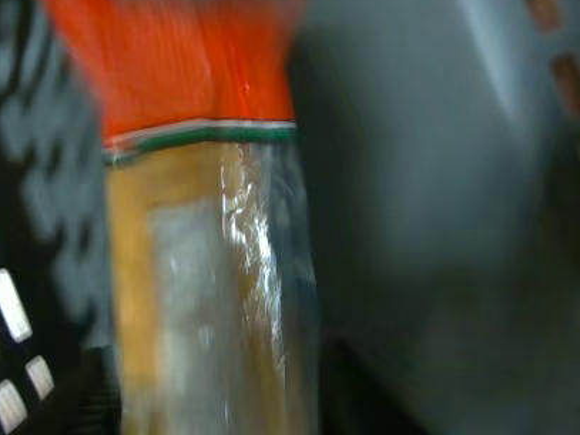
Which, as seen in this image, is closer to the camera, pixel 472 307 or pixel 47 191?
pixel 47 191

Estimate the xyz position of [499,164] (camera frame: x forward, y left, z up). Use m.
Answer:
(0.227, -0.096, 0.025)

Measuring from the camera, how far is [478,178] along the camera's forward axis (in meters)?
0.227

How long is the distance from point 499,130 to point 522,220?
43 millimetres

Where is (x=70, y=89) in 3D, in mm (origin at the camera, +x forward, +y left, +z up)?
(193, 97, 57)

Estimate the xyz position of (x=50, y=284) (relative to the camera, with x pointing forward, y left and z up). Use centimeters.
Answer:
(18.7, 10.2, -2.9)

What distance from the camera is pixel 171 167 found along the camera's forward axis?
89 mm

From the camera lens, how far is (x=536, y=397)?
22.7cm

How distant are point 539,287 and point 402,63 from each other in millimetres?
121

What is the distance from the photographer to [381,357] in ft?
0.730

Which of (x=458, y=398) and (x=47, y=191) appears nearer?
(x=47, y=191)

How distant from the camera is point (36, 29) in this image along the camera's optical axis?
184mm

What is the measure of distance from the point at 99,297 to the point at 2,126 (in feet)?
0.276

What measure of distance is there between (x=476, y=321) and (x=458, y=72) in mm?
116

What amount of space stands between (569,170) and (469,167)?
1.53 inches

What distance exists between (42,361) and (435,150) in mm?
193

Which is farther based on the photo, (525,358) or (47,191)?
(525,358)

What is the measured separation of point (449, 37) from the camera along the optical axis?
0.223 m

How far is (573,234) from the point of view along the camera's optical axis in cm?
22.1

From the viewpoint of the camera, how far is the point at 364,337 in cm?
22.3

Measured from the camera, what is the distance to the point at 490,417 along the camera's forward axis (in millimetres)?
226
